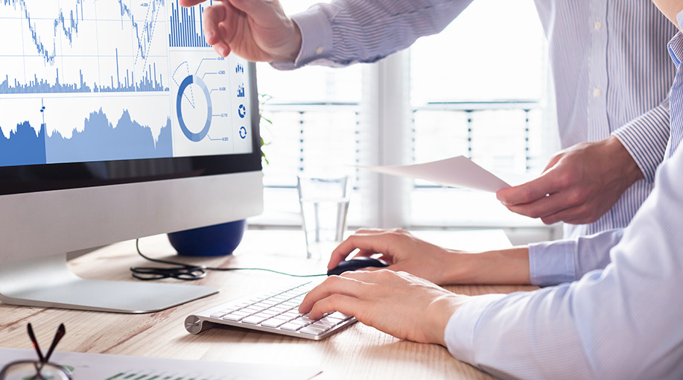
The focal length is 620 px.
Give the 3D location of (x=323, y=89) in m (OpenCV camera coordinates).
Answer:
(-0.08, -0.44, 2.75)

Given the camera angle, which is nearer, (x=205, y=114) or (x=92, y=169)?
(x=92, y=169)

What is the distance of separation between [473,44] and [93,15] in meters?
2.05

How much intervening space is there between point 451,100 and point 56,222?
213 cm

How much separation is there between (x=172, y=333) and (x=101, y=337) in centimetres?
8

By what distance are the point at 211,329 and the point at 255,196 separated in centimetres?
54

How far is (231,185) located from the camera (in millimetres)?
1178

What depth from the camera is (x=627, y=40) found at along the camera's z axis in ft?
4.08

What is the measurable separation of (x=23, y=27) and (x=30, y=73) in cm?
6

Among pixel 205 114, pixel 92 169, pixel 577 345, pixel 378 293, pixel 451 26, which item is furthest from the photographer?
pixel 451 26

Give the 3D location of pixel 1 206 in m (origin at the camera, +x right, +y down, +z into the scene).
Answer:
(-0.42, 0.02, 0.76)

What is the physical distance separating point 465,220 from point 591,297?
2194mm

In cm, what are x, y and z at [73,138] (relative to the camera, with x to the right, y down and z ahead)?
(-38, -7, 86)

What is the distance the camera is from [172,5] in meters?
1.02

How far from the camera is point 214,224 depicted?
3.99 feet

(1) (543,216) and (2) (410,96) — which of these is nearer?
(1) (543,216)

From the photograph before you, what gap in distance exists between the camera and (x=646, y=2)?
4.01ft

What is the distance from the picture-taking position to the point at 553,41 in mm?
1388

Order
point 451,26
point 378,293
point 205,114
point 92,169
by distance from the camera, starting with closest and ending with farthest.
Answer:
point 378,293 → point 92,169 → point 205,114 → point 451,26

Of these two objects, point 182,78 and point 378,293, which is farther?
point 182,78

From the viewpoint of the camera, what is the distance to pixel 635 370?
0.51 metres

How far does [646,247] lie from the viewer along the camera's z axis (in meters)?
0.52

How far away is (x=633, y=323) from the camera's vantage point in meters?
0.51
